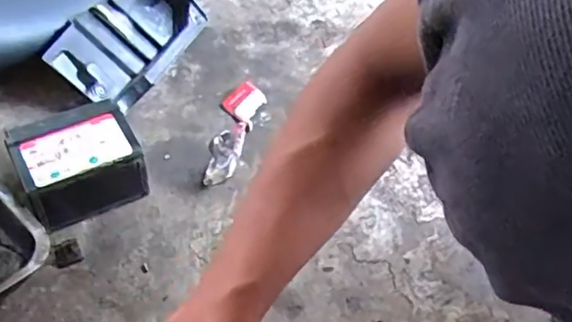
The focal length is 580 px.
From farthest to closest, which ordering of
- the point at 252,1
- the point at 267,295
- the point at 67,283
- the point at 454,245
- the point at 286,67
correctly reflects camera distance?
1. the point at 252,1
2. the point at 286,67
3. the point at 454,245
4. the point at 67,283
5. the point at 267,295

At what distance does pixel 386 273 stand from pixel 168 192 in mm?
228

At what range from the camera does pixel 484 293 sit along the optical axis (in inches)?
20.98

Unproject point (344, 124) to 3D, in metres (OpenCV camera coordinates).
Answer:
(0.036, -0.023, 0.363)

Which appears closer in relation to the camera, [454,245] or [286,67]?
[454,245]

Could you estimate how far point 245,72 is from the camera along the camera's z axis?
28.02 inches

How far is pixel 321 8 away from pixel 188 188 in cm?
35.0

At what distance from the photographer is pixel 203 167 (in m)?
0.613

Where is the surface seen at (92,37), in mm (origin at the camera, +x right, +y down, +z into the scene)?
(-219, -140, 655)

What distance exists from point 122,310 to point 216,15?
424 millimetres

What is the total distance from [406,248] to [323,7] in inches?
15.18

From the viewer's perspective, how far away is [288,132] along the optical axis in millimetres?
379

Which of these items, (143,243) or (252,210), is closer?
(252,210)

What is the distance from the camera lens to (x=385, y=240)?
56.9 cm

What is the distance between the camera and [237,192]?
1.942 ft

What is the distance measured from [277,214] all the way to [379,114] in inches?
3.58

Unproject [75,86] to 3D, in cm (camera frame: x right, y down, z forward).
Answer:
(-23.6, -8.3, 64.1)

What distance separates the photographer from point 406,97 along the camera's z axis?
0.378 metres

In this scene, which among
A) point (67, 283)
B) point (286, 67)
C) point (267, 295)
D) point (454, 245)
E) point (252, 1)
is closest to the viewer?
point (267, 295)

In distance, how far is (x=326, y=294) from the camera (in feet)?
1.720

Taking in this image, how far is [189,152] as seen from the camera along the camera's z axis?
0.621 metres

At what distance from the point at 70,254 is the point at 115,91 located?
207 millimetres

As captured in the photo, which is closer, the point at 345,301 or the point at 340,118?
the point at 340,118
